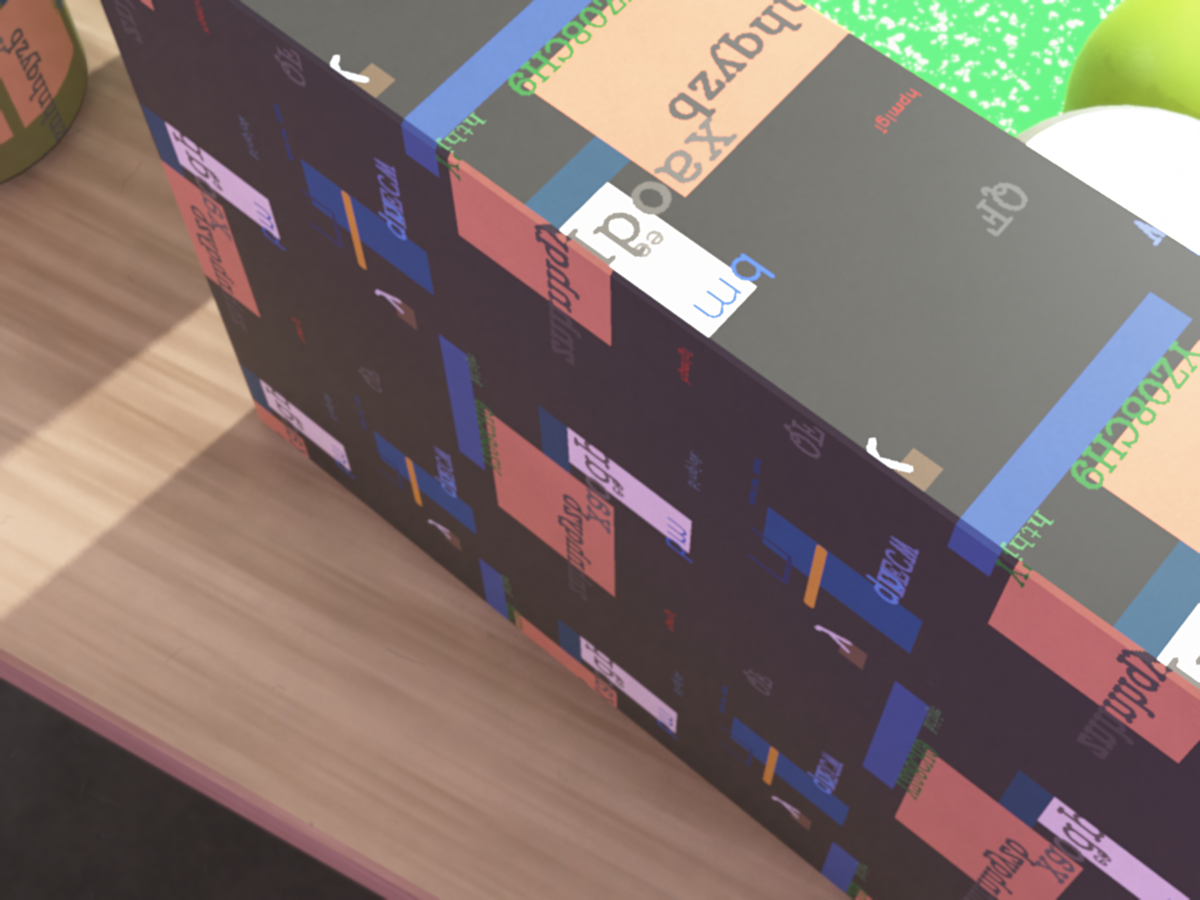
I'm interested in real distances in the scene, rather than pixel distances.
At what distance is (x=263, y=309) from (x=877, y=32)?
0.212 metres

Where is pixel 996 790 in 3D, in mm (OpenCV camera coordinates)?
(64, 55, 299)

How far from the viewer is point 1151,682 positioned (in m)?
0.235

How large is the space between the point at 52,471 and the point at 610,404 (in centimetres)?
21.3

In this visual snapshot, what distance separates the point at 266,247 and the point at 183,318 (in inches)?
4.97

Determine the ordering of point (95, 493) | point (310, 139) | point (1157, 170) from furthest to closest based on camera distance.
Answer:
point (95, 493) → point (1157, 170) → point (310, 139)

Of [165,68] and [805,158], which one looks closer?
[805,158]

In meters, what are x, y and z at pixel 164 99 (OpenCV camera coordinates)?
(-0.079, -0.064, 0.335)

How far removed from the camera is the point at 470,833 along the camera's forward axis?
1.359 feet

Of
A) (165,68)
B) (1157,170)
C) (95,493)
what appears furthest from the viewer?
(95,493)

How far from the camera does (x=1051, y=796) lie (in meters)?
0.285

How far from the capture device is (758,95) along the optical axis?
271 mm

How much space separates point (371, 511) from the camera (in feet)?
1.477

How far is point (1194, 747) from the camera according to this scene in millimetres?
240

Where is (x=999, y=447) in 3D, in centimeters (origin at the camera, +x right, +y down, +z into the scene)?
(5.3, 0.0, 24.5)

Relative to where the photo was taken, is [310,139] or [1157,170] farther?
[1157,170]

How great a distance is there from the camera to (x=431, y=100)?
0.272m

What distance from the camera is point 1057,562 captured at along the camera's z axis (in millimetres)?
237

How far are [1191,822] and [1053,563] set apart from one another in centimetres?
4.9

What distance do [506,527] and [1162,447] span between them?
0.167 meters

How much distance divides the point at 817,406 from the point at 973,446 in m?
0.021

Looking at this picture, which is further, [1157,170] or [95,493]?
[95,493]

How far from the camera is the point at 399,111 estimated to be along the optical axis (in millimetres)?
271
